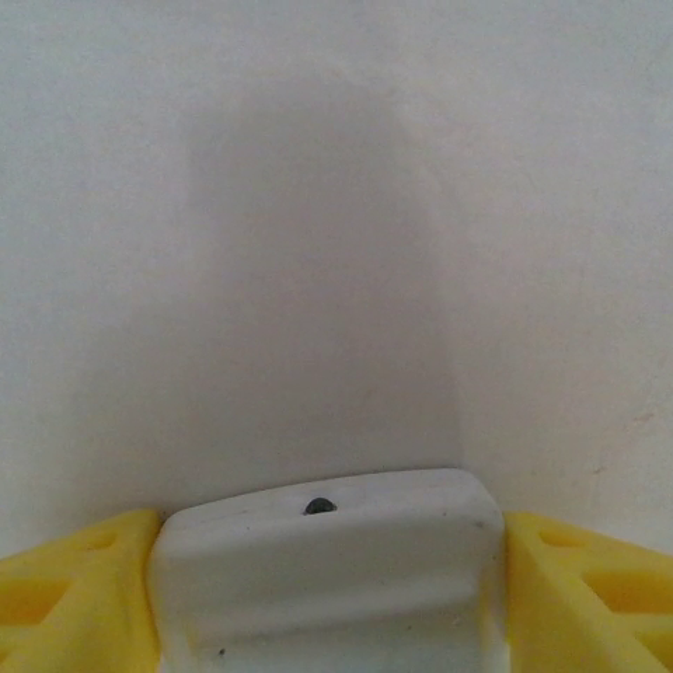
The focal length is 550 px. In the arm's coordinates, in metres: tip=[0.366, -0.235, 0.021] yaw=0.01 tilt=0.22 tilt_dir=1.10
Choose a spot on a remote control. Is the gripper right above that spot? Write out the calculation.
Remote control: pixel (325, 541)
Spot straight below the gripper: (332, 541)
Error right in the picture ≈ -0.003 m
Error up in the picture ≈ 0.009 m
Picture right, in the arm's axes = (cos(yaw), sin(yaw)) = (cos(0.01), sin(0.01)) = (1.000, 0.010)
Picture up, in the arm's axes = (-sin(yaw), cos(yaw)) = (-0.010, 1.000)
Move = error right × picture right + error up × picture up = -0.003 × (1.000, 0.010) + 0.009 × (-0.010, 1.000) = (-0.003, 0.009) m
Target = tip + move = (0.366, -0.235) + (-0.003, 0.009) = (0.363, -0.226) m
Length of the move = √((-0.003)² + 0.009²) = 0.009 m
Lined up (within 0.02 m)? 0.009 < 0.02, so yes
